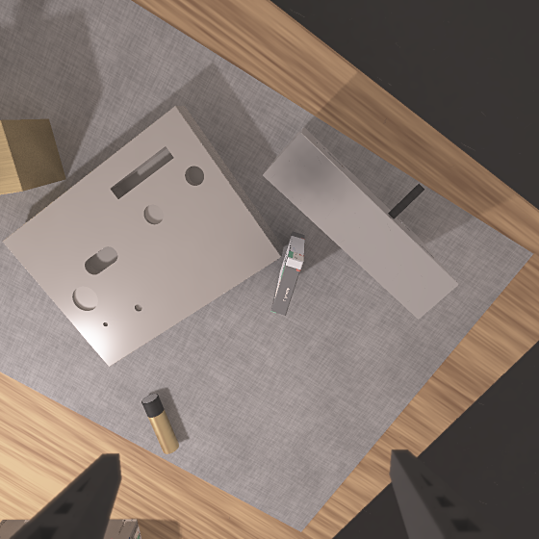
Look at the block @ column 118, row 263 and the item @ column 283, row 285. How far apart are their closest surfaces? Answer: 3 mm
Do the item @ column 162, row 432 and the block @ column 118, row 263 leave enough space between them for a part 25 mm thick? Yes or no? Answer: yes
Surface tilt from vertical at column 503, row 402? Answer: 90°
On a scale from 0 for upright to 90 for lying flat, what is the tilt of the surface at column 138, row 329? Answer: 90°
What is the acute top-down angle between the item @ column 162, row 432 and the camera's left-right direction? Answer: 73°
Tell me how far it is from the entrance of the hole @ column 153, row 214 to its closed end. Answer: 4 mm
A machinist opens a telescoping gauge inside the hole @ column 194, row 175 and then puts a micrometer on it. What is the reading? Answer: 16 mm
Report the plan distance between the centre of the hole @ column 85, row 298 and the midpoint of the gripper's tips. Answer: 216 mm
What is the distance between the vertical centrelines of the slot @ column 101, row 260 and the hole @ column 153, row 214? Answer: 68 mm
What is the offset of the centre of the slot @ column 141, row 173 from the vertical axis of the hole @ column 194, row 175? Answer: 46 mm
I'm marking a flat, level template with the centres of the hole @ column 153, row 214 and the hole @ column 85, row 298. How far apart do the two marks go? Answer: 108 mm
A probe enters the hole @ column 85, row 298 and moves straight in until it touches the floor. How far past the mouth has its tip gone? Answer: 3 mm
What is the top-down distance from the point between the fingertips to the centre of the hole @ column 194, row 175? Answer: 89 mm
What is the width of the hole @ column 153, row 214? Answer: 18 mm
